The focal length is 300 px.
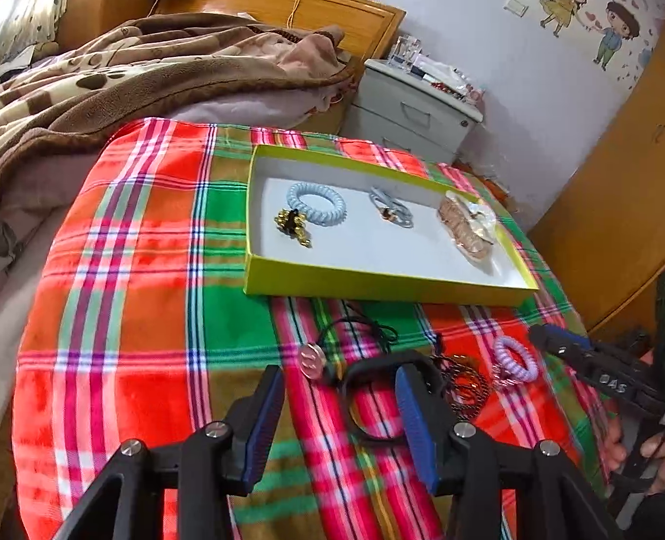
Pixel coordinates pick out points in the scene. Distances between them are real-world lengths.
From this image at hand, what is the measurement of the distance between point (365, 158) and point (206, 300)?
0.916 feet

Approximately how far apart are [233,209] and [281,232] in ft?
0.15

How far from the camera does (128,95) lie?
0.32 m

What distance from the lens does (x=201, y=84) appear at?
16.70 inches

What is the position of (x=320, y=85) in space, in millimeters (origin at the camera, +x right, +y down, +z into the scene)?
(-31, -446, 624)

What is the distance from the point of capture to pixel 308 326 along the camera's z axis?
184 millimetres

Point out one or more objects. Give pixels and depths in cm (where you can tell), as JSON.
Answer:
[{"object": "black band", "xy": [372, 401]}, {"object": "plaid cloth", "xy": [148, 277], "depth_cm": 16.6}, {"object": "gold charm tie", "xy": [294, 226]}, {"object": "dark beaded chain", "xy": [464, 389]}, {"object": "blue coil hair tie", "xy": [317, 201]}, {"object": "green tray", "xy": [383, 287], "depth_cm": 19.9}]

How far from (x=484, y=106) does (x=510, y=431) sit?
4.490ft

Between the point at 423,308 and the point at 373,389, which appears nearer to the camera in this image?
the point at 373,389

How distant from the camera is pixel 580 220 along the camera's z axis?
94.9 centimetres

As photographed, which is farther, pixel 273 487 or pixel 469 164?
pixel 469 164

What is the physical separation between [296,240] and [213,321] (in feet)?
0.30

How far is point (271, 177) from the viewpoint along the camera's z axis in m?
0.28

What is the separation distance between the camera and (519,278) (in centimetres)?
27.8

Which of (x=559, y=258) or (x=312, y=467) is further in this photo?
(x=559, y=258)

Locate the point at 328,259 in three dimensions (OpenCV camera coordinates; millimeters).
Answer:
(-3, -8, 225)

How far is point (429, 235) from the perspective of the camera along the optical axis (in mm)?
298

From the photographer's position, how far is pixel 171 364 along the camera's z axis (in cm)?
13.6
